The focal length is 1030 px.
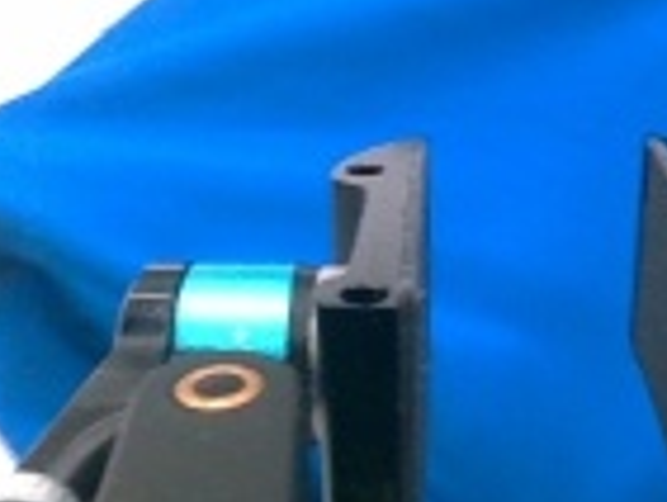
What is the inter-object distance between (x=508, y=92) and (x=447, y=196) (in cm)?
2.5

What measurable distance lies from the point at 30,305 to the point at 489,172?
0.256 ft

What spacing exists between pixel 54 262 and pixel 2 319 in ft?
0.05

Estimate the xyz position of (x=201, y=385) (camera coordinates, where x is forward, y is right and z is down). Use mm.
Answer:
(76, -9, 10)

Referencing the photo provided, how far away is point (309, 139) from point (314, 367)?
0.320 feet

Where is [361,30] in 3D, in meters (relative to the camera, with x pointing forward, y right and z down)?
(0.184, 0.006, -0.040)

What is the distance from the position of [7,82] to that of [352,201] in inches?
4.78

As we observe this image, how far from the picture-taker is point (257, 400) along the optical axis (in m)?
0.07

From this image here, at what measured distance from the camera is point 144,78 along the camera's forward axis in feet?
0.59

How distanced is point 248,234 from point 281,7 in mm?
46

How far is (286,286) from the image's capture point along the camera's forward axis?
0.09m

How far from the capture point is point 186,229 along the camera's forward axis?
166 mm

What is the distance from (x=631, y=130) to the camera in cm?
18.1

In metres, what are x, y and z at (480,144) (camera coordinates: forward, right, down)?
(0.179, 0.026, -0.019)

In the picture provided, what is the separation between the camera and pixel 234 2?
0.19 m

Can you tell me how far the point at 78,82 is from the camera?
0.18 metres

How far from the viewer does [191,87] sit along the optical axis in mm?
180

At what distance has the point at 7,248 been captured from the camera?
0.545 feet
